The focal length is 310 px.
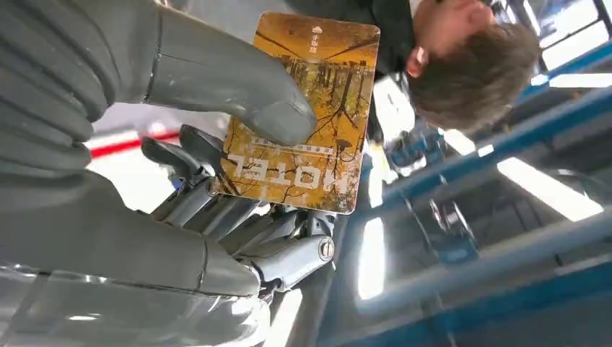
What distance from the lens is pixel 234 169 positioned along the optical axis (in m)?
0.122

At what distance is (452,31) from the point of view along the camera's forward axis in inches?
22.42

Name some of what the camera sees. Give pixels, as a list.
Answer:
- card (338, 108)

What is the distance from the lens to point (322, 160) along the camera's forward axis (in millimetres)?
119

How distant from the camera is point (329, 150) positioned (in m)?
0.119
